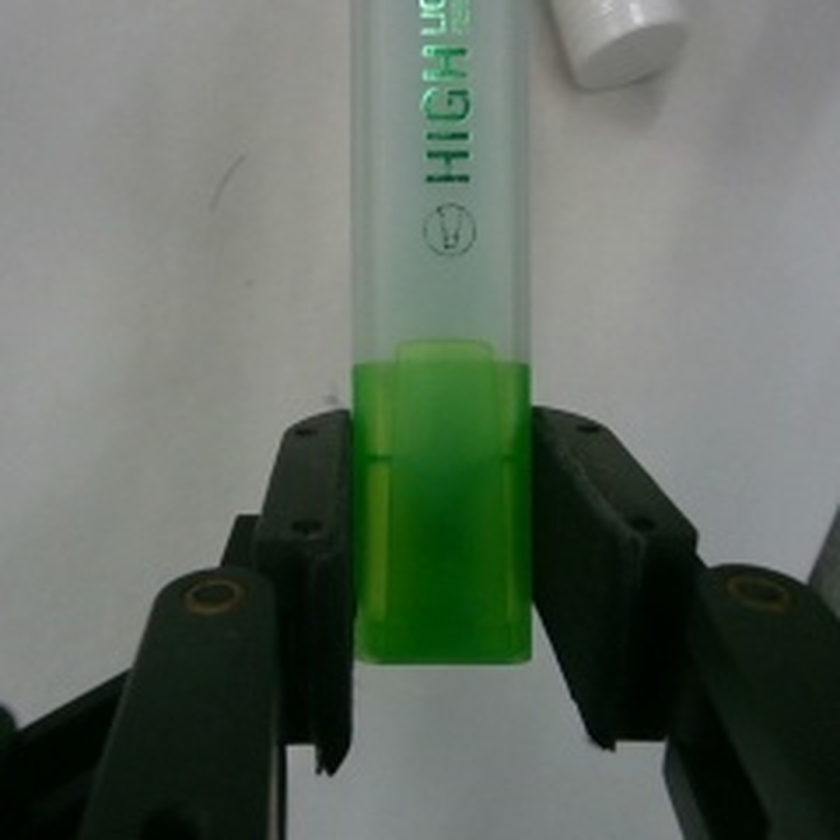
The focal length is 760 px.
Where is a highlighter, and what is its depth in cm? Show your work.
Pixel: (442, 264)
Edges: (355, 332), (526, 332)
Apparent size = 526 − 355 = 171 px
Actual size ≈ 1.9 cm
Depth = focal length × actual size ÷ apparent size = 760 × 1.9 ÷ 171 = 8.4 cm
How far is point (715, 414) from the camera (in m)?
0.176
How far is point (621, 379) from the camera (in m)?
0.174
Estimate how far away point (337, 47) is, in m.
0.176
